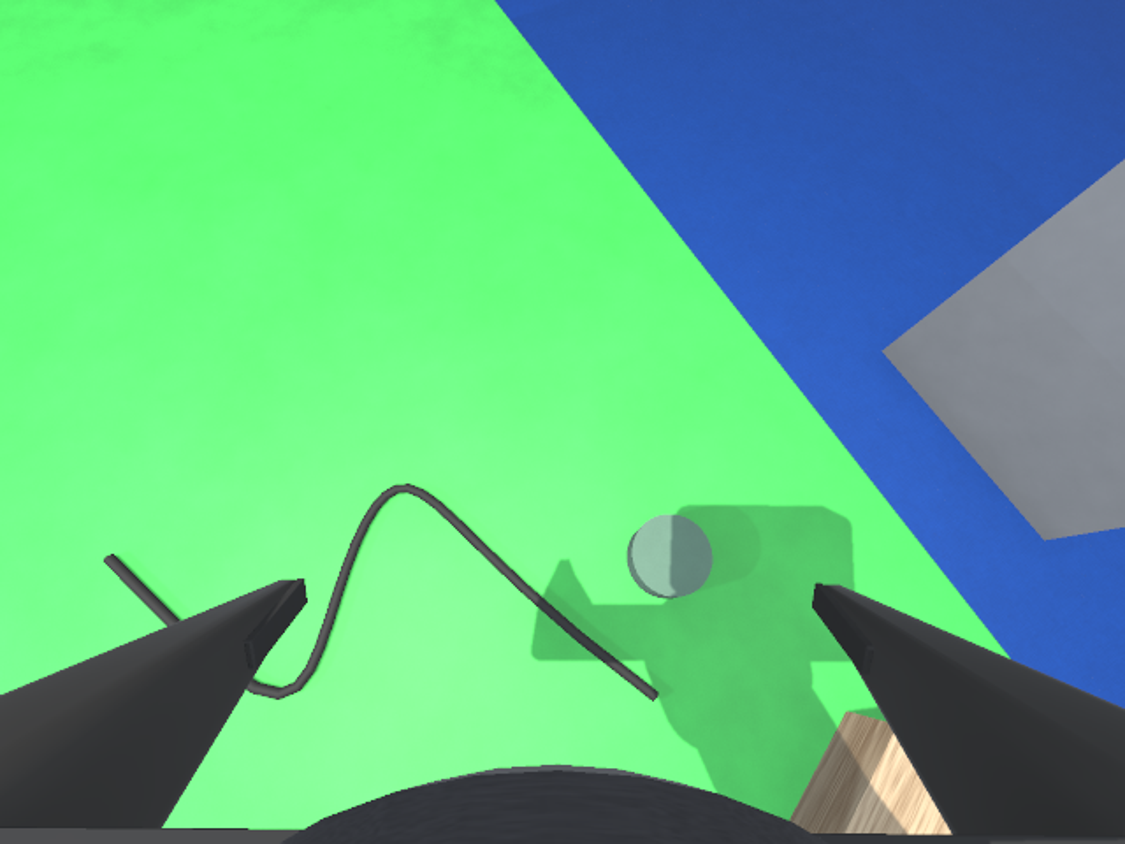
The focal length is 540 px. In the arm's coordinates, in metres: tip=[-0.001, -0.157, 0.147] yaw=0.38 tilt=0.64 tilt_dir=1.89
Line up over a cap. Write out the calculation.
Cap: at (670, 556)
Where the gripper would land if it went straight down: (542, 614)
Gap right in the picture ≈ 0.074 m
Gap up in the picture ≈ 0.033 m
Picture right, in the arm's axes = (cos(yaw), sin(yaw)) = (cos(0.38), sin(0.38)) = (0.929, 0.371)
Picture up, in the arm's axes = (-sin(yaw), cos(yaw)) = (-0.371, 0.929)
Move = gap right * picture right + gap up * picture up = 0.074 * (0.929, 0.371) + 0.033 * (-0.371, 0.929) = (0.057, 0.058) m
Target = tip + move = (-0.001, -0.157) + (0.057, 0.058) = (0.056, -0.099) m
Distance to move = sqrt(0.057^2 + 0.058^2) = 0.081 m
Lined up before the move (within 0.02 m)? 0.081 >= 0.02, so no
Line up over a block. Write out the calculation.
Block: at (867, 786)
Where the gripper would land if it went straight down: (542, 614)
Gap right in the picture ≈ 0.156 m
Gap up in the picture ≈ -0.076 m
Picture right, in the arm's axes = (cos(yaw), sin(yaw)) = (cos(0.38), sin(0.38)) = (0.929, 0.371)
Picture up, in the arm's axes = (-sin(yaw), cos(yaw)) = (-0.371, 0.929)
Move = gap right * picture right + gap up * picture up = 0.156 * (0.929, 0.371) + (-0.076) * (-0.371, 0.929) = (0.173, -0.013) m
Target = tip + move = (-0.001, -0.157) + (0.173, -0.013) = (0.172, -0.170) m
Distance to move = sqrt(0.173^2 + (-0.013)^2) = 0.173 m
Lined up before the move (within 0.02 m)? 0.173 >= 0.02, so no
